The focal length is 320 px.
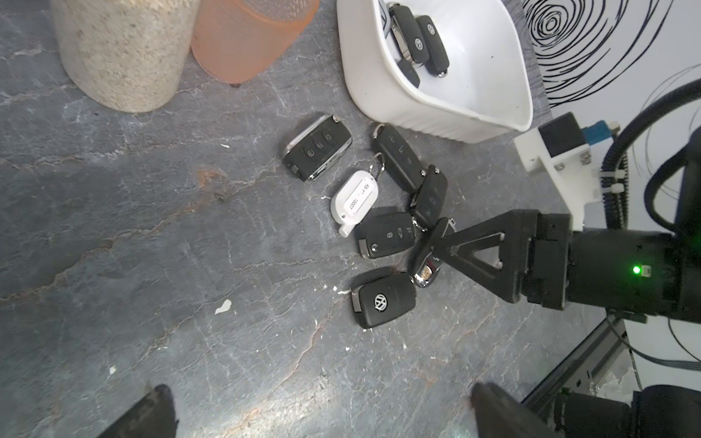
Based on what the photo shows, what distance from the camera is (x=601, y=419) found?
0.374m

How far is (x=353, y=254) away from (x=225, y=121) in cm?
14.1

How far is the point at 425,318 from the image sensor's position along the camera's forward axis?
311mm

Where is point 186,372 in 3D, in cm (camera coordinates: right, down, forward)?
(-9.8, 8.5, 17.9)

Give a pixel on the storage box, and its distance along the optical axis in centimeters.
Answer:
(356, 57), 26.8 centimeters

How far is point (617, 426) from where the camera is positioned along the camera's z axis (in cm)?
36.4

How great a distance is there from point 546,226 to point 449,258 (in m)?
0.078

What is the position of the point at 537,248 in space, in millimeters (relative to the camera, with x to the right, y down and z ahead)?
(138, 21, 249)

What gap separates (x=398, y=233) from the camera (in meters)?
0.286

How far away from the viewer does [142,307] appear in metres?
0.171

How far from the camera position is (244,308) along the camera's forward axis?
0.207 metres

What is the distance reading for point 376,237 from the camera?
26.8cm

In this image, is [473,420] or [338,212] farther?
[473,420]

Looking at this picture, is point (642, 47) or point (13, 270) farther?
point (642, 47)

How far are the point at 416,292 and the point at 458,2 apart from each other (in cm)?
32.2

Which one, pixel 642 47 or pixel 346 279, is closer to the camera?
pixel 346 279

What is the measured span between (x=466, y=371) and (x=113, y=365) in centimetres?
30.9

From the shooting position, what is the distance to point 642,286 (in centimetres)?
23.0
